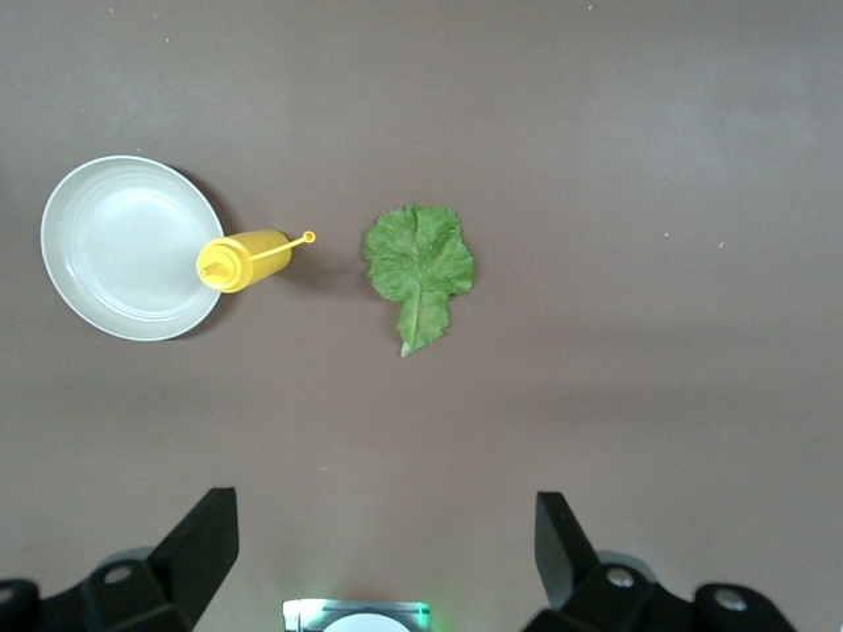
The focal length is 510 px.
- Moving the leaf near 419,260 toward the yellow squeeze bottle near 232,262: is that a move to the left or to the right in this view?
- Left
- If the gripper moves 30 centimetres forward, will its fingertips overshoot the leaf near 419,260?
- No
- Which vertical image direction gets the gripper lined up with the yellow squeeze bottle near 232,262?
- Up
